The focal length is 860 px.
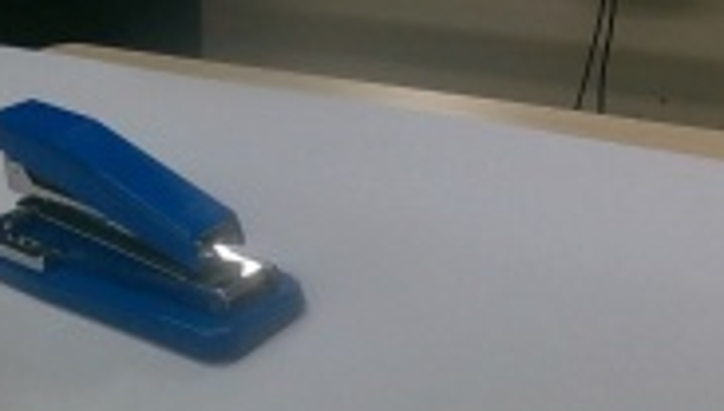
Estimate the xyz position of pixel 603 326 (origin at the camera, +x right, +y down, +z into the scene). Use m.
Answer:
(0.077, 0.040, 0.290)

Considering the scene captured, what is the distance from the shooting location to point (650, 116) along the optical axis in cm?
154.8

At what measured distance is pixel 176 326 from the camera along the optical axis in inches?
10.68

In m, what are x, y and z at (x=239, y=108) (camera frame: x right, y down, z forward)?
(-0.073, -0.056, 0.505)

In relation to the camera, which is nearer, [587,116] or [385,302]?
[385,302]

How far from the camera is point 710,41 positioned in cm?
148.2

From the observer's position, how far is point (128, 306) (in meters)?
0.281

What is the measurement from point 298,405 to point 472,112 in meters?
0.344

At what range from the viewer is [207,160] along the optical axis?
430 mm

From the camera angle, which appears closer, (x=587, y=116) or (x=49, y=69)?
(x=587, y=116)

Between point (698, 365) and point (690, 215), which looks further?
point (690, 215)

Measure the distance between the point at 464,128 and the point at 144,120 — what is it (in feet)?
0.583

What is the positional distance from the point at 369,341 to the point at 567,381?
2.42 inches

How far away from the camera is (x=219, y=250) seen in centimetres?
28.4

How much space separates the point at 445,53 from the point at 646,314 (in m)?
1.368

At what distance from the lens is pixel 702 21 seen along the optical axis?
1.475 m

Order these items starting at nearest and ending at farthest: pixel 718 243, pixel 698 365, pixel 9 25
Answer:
pixel 698 365 → pixel 718 243 → pixel 9 25

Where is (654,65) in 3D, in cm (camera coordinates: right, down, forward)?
(46.9, -22.3, 151.9)

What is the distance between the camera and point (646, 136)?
51.1cm

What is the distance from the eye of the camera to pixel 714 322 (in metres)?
0.292

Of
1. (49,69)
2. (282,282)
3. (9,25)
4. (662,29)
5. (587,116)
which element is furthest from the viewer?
(662,29)

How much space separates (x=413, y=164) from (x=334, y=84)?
0.214m

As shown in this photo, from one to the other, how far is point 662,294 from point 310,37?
146.2cm
